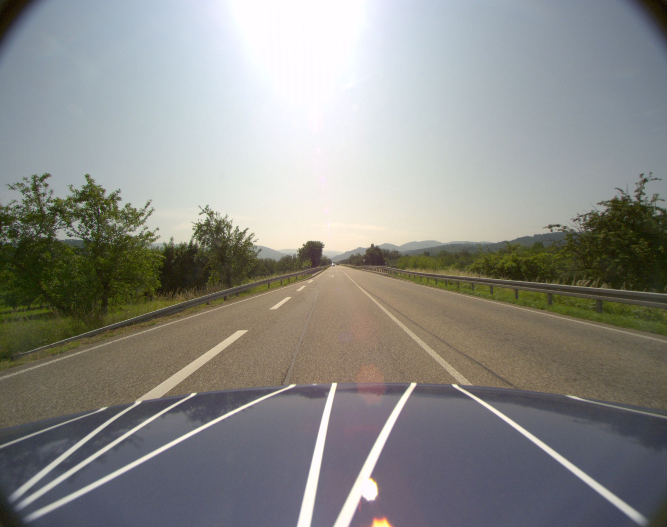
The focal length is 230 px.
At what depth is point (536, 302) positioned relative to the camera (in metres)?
9.60

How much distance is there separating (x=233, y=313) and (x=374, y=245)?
225ft

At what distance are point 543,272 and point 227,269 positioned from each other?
964 inches

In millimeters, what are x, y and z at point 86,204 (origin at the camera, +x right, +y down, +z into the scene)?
(-9016, -2219, 8496)

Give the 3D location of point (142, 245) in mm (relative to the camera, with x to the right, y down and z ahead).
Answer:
(-8201, -864, 10010)

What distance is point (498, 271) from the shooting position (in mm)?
22168

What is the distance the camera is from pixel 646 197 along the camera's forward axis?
11.9m

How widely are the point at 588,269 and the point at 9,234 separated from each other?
86.1 feet

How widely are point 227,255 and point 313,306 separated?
38.6 feet

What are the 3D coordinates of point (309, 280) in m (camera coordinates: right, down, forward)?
(-2.51, 1.46, 23.31)

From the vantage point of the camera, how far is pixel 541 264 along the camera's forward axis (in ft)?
65.8

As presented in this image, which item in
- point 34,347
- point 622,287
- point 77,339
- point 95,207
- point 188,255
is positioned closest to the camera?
point 34,347

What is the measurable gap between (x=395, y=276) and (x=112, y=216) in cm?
2088

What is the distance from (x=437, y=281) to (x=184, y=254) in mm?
35741

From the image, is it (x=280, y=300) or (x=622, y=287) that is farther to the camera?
(x=622, y=287)

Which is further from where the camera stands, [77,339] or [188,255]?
[188,255]

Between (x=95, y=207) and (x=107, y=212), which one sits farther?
(x=107, y=212)

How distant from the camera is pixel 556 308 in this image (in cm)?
807

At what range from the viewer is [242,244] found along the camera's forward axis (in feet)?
57.5

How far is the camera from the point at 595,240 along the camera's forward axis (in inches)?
488

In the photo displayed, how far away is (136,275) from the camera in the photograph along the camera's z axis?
29.5 ft

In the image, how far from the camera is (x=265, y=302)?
1077 centimetres

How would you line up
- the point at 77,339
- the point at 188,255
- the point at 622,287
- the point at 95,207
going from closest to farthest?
the point at 77,339 → the point at 95,207 → the point at 622,287 → the point at 188,255
